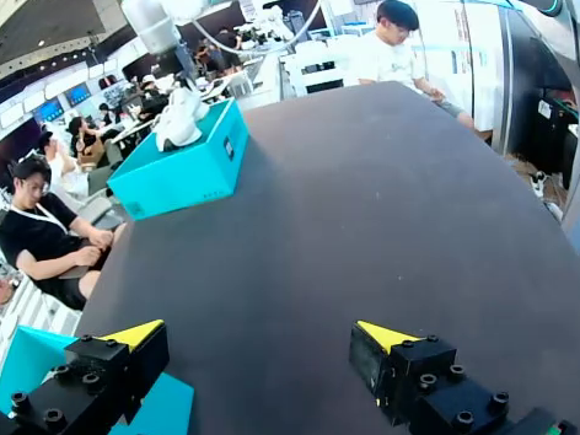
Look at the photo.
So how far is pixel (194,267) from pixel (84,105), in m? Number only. 7.138
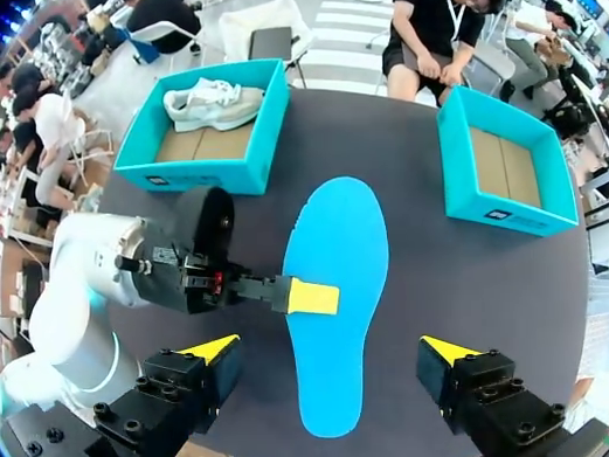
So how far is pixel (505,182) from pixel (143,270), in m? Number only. 0.765
